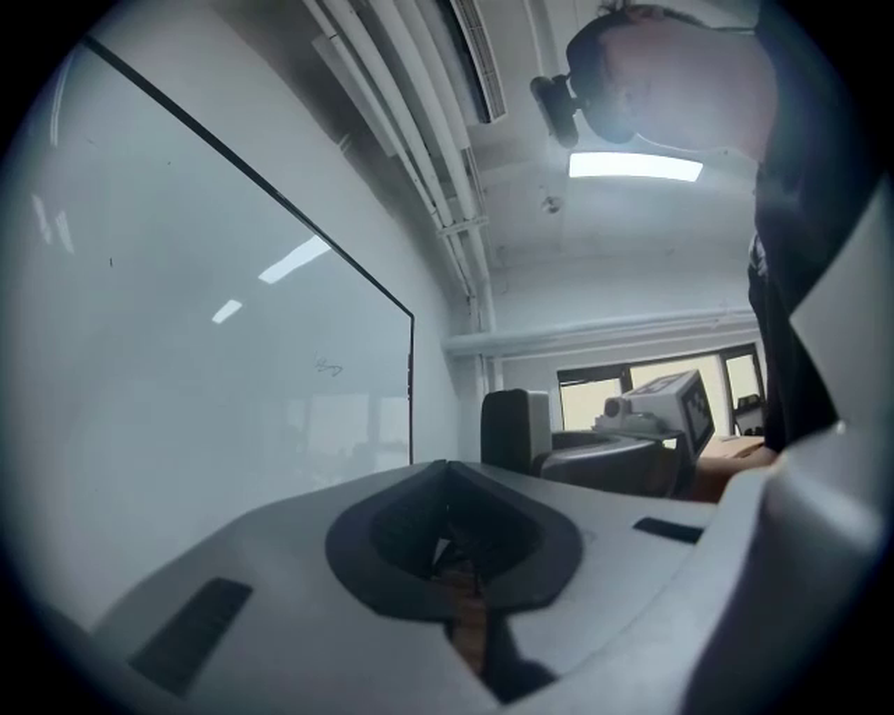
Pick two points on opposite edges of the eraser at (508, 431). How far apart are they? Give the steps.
True size ≈ 4.7 cm
Opposite edges: (481, 431), (551, 431)
Apparent size = 551 - 481 = 70 px
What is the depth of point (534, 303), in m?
2.231
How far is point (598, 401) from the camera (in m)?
2.161
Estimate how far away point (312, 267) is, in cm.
39.3
